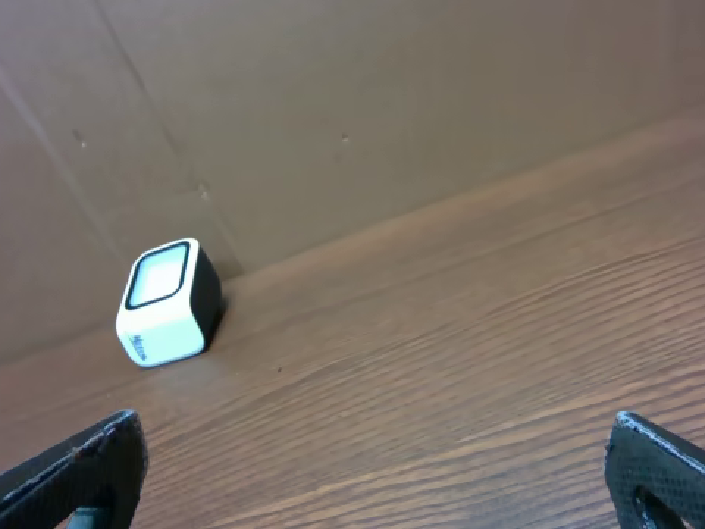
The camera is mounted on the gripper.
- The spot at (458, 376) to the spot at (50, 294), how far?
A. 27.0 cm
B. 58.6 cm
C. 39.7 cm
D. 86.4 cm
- B.
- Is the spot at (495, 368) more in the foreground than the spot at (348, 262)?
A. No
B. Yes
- B.
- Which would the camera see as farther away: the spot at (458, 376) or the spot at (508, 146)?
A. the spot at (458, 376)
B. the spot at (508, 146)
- B.
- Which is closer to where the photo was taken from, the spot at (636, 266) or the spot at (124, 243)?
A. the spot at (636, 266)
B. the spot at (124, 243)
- A.
